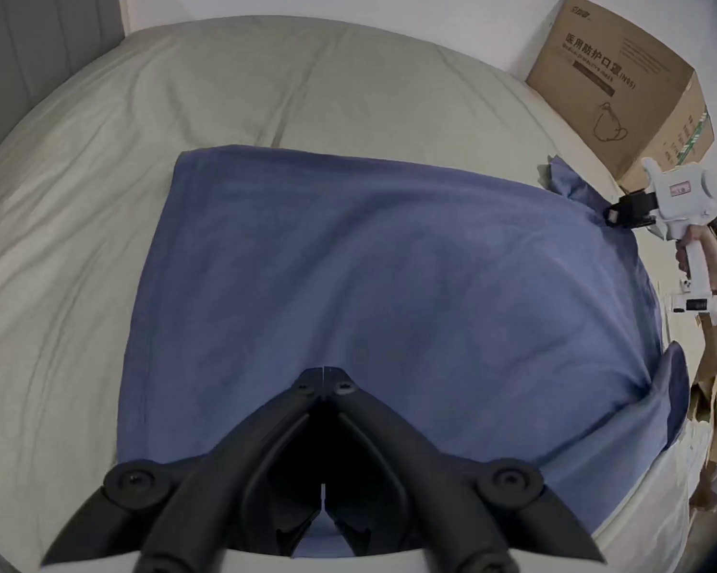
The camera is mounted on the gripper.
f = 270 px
Prompt: The spot at pixel (459, 195): less than 0.3 m from camera? Return a boolean.
Response: True

Prompt: Estimate how far from the lens the spot at pixel (129, 245) is. Measure in m. Number only.
Response: 0.142

Prompt: Is the spot at pixel (235, 316) nearer the camera than the spot at pixel (213, 91) is? Return a boolean.
Response: True

Prompt: Work out how far the spot at pixel (465, 374) is from the camera's viewpoint. Measure in m. Number only.
Response: 0.166

Prompt: The spot at pixel (205, 316) or the spot at pixel (205, 83), farther from camera?
Response: spot at pixel (205, 83)

